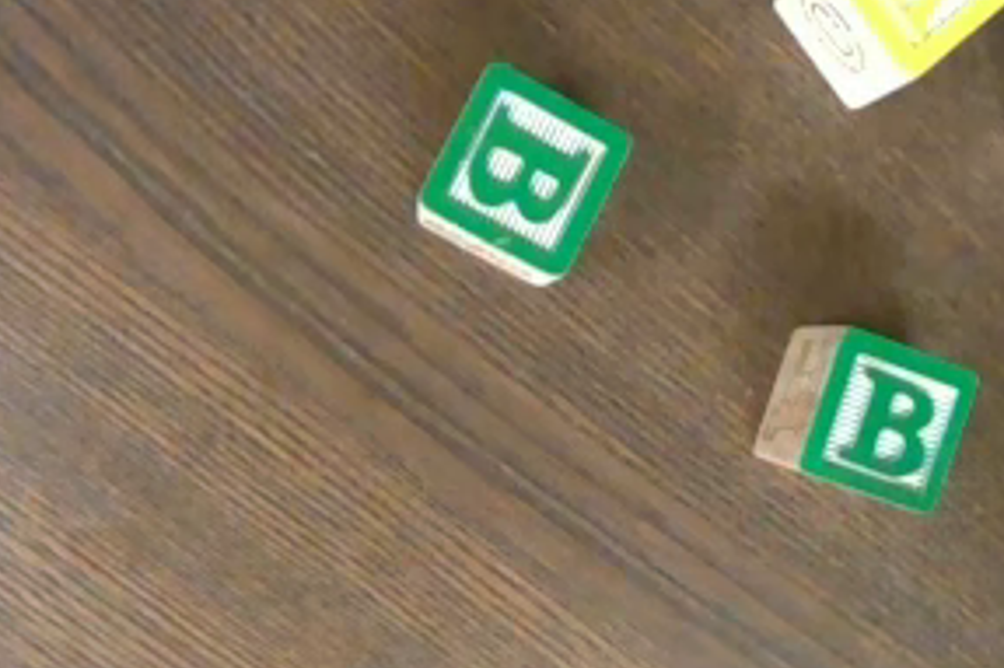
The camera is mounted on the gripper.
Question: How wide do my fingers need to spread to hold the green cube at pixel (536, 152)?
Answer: Approx. 3.0cm.

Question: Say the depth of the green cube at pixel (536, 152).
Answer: Approx. 20.7cm.

